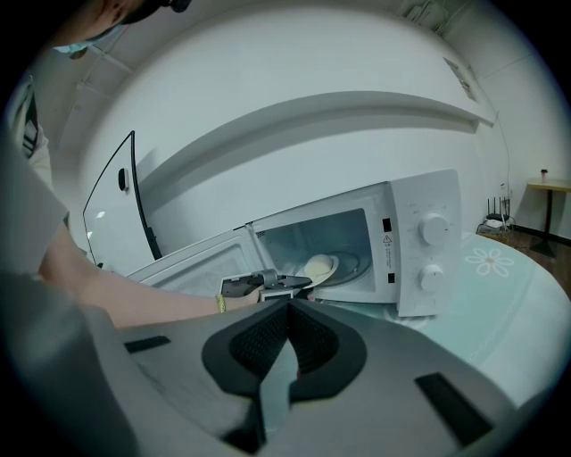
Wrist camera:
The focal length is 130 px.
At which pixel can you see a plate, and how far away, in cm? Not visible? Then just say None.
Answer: (333, 270), 33 cm
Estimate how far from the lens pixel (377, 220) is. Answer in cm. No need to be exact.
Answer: 20
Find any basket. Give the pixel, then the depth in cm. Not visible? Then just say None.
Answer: None
